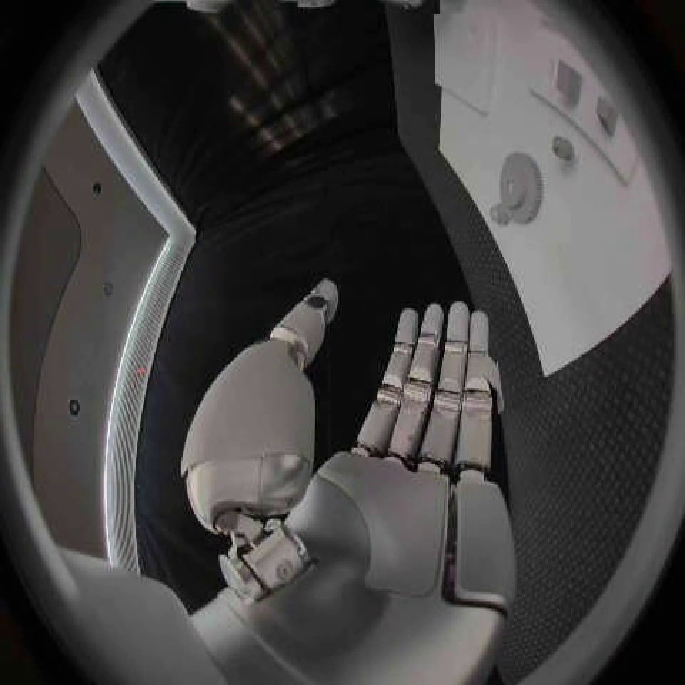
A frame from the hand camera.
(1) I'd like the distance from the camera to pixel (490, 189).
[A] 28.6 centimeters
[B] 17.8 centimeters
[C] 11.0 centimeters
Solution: B
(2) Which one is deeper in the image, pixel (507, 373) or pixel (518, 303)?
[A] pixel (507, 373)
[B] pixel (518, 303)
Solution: A
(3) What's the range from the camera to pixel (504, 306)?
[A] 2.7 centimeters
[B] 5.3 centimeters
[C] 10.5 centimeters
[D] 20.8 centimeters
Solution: D
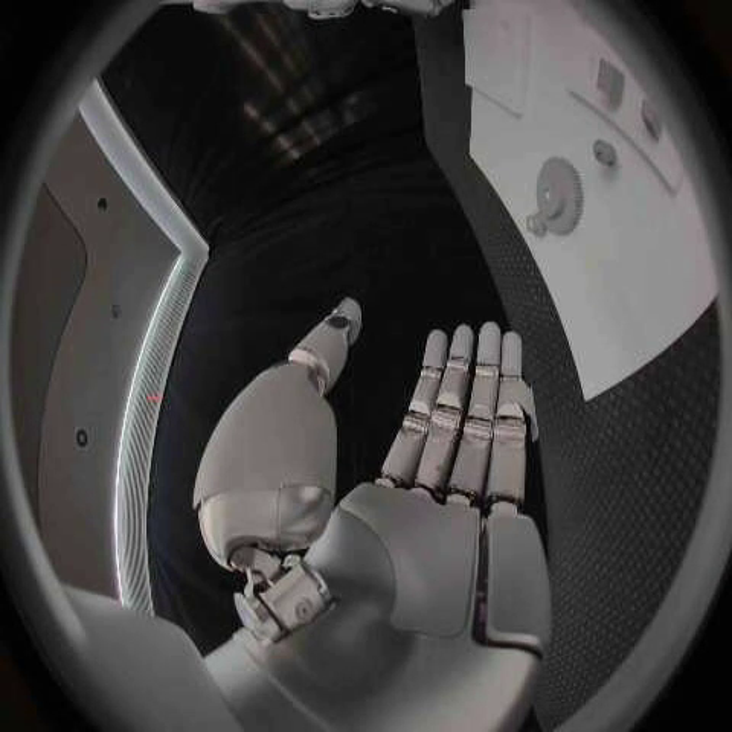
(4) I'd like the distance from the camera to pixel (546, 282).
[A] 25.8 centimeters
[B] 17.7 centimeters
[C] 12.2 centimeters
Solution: B
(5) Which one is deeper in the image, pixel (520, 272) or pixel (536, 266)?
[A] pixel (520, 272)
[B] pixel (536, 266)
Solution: A
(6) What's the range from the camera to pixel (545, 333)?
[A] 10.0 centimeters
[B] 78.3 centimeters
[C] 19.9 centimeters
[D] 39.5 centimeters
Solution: C
